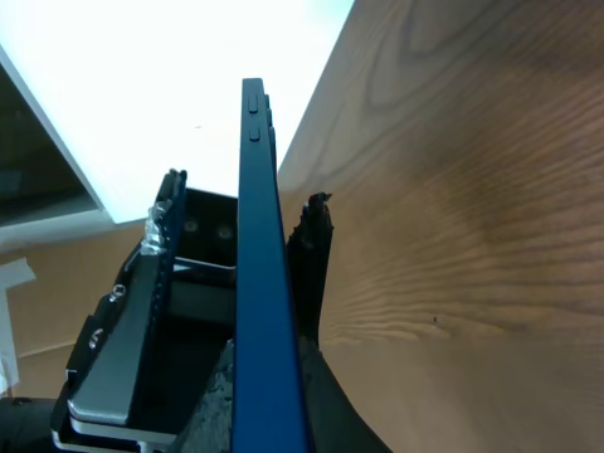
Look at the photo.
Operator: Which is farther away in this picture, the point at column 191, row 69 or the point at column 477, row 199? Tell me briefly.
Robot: The point at column 191, row 69, it's more distant.
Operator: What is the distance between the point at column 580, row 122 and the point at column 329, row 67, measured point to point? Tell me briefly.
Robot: It's about 323 millimetres.
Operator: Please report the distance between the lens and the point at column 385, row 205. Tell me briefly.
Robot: Roughly 461 millimetres from the viewpoint.
